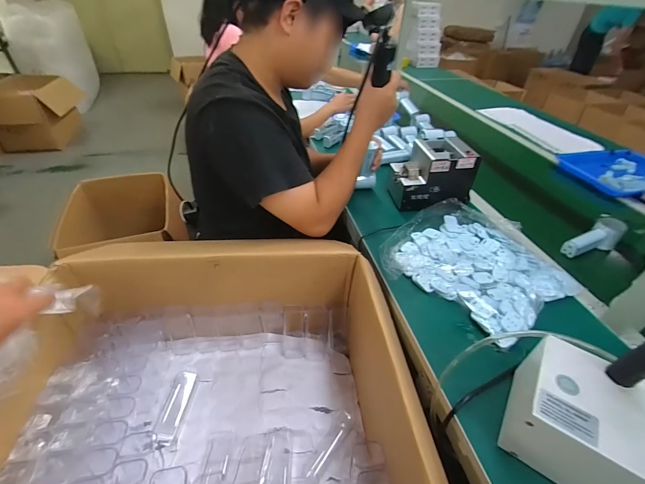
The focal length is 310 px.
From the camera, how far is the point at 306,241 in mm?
650

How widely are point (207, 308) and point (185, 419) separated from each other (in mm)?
181

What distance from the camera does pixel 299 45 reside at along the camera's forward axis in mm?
608

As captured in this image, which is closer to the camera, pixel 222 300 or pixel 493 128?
pixel 222 300

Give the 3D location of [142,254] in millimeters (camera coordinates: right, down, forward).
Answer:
(-314, 21, 541)

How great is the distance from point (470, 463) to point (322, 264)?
0.349 m

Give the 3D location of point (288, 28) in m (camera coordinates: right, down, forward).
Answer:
(-0.065, -0.407, 0.591)

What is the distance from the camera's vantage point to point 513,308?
1.814ft

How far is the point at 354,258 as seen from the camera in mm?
531

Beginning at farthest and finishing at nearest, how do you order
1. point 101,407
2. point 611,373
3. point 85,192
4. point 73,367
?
point 85,192 → point 73,367 → point 101,407 → point 611,373

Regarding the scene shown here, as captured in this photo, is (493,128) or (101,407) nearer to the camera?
(101,407)

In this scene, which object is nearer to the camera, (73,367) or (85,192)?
(73,367)

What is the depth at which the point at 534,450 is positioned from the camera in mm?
374

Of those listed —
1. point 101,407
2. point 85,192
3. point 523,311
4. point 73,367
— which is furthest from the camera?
point 85,192

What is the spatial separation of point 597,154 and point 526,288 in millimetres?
933

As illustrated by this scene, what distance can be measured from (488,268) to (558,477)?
14.50 inches

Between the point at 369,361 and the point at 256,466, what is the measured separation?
229mm

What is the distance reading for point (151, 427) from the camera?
0.491 meters

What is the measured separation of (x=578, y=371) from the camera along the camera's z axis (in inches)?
14.70

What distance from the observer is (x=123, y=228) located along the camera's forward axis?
61.77 inches

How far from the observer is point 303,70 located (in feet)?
2.137

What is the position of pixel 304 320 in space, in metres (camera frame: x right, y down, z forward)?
(-0.034, 0.149, 0.585)

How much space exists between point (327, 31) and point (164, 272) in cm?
55.1
